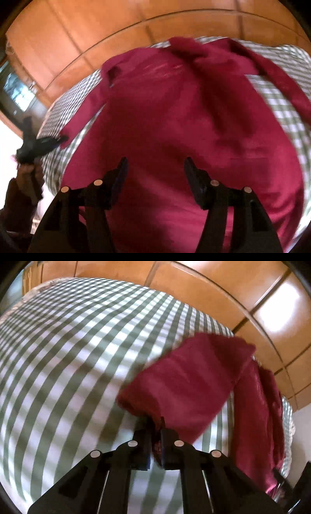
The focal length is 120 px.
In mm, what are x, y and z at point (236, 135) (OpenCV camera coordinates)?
(104, 5, 128)

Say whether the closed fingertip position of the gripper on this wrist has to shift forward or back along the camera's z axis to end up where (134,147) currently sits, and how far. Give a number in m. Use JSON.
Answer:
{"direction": "forward", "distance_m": 0.044}

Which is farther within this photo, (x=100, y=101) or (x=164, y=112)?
(x=100, y=101)

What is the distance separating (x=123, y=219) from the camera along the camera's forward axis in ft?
0.381

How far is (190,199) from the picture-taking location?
108 millimetres

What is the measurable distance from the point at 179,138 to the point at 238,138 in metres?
0.080

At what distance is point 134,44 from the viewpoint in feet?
1.475

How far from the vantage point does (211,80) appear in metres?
0.177

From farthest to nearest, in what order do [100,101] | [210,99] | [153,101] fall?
[100,101], [153,101], [210,99]

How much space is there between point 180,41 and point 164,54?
63 millimetres

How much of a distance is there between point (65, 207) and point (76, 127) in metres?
0.284

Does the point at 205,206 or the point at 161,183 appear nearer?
the point at 205,206

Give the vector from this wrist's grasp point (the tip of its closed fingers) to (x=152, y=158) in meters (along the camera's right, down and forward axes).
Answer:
(-0.004, -0.001, 0.025)

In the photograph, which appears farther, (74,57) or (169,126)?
(74,57)

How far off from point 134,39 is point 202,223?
24.90 inches

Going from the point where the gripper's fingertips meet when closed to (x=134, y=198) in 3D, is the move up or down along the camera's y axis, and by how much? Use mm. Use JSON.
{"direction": "down", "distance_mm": 46}

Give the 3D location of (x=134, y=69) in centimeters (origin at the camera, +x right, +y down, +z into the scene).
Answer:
(-5.6, -17.3, 30.4)

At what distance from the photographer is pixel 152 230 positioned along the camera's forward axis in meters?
0.102

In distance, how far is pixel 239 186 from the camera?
9.8cm

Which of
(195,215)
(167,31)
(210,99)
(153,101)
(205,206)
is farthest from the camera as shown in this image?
(167,31)

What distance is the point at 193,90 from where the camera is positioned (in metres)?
0.194

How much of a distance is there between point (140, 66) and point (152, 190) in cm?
30.5

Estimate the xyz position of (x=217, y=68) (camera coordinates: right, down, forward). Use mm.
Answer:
(114, -115, 175)

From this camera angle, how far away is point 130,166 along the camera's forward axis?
0.155m

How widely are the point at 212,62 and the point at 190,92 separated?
85 mm

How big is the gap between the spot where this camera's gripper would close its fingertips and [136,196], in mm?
50

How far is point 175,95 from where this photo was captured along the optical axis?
202mm
